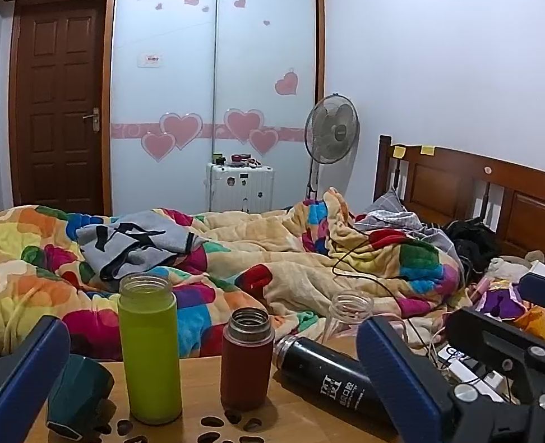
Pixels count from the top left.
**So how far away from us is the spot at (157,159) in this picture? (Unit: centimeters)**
~223 cm

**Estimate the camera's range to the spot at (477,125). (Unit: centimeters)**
~132 cm

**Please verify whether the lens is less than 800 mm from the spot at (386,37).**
no

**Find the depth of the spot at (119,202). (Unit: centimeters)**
~220 cm

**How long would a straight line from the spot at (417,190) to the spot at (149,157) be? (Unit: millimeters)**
~1694 mm

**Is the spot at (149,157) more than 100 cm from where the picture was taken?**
yes

